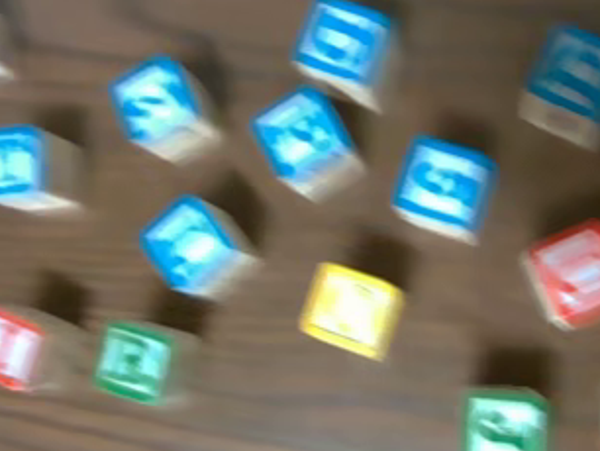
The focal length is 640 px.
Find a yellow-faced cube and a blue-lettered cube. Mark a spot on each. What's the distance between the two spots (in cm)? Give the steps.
Yellow-faced cube: at (353, 306), depth ≈ 25.2 cm
Blue-lettered cube: at (444, 189), depth ≈ 24.8 cm
Offset across the image ≈ 5.8 cm
Depth offset = 25.2 - 24.8 = 0.4 cm
Distance = sqrt(offset across the image^2 + depth offset^2) = sqrt(5.8^2 + 0.4^2) = 5.8 cm
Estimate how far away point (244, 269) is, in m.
0.289
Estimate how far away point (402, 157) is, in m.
0.282
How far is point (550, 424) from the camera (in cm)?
26.6
